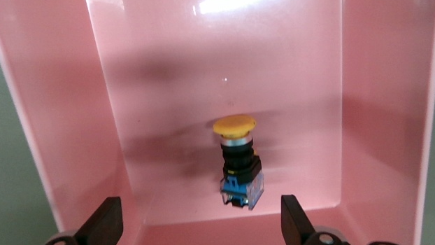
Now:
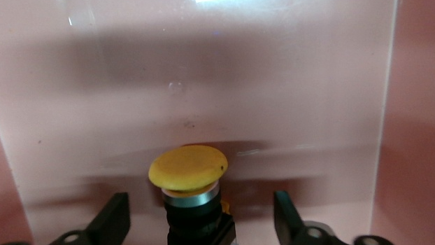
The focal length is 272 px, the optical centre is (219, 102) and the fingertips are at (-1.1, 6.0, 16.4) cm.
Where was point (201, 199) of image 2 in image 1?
[243, 141]
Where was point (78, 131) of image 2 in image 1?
[163, 112]
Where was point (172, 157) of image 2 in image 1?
[224, 121]
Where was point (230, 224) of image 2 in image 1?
[258, 160]
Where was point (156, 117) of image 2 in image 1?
[211, 100]
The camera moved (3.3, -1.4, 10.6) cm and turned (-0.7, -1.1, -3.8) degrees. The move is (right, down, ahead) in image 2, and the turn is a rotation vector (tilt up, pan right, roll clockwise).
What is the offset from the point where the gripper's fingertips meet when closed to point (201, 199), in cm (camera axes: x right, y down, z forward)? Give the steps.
Same point in image 1: (243, 141)
Lens distortion: small
With the camera's turn undone = (243, 141) rotated by (0.7, 1.1, 3.8) degrees = (246, 139)
Shift in y = 139 − 199 = -60 px
Pixels from centre = 139 − 102 = 37 px
Depth = (focal length × move down − pixels from centre × move ahead) ÷ shift = (272 × (-1.4) − 37 × 10.6) ÷ (-60) = (-380.8 − 392.2) ÷ (-60) = -773 ÷ (-60) = 12.9 cm
Right of the camera = (x − centre x) × depth ÷ focal length = (201 − 219) × 12.9 ÷ 272 = -0.9 cm
Down from the camera = (y − centre y) × depth ÷ focal length = (199 − 102) × 12.9 ÷ 272 = 4.6 cm
Offset = (right, down, depth) − fingertips = (-0.9, 4.6, 12.9) − (-1.1, 6.0, 16.4) = (0.2, -1.4, -3.5) cm
Would the fingertips close on that exact spot? maybe
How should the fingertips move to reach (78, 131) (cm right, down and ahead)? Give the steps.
Same point in image 1: (163, 112)
Lens distortion: small
With the camera's turn undone = (163, 112) rotated by (0.7, 1.1, 3.8) degrees = (168, 105)
Shift in x = 168 − 78 = 90 px
Pixels from centre = 168 − 219 = -51 px
Depth = (focal length × move right − pixels from centre × move ahead) ÷ shift = (272 × 3.3 − (-51) × 10.6) ÷ 90 = (897.6 − (-540.6)) ÷ 90 = 1438.2 ÷ 90 = 16.0 cm
Right of the camera = (x − centre x) × depth ÷ focal length = (78 − 219) × 16.0 ÷ 272 = -8.3 cm
Down from the camera = (y − centre y) × depth ÷ focal length = (131 − 102) × 16.0 ÷ 272 = 1.7 cm
Offset = (right, down, depth) − fingertips = (-8.3, 1.7, 16.0) − (-1.1, 6.0, 16.4) = (-7.2, -4.3, -0.4) cm
Would the fingertips close on that exact spot? no
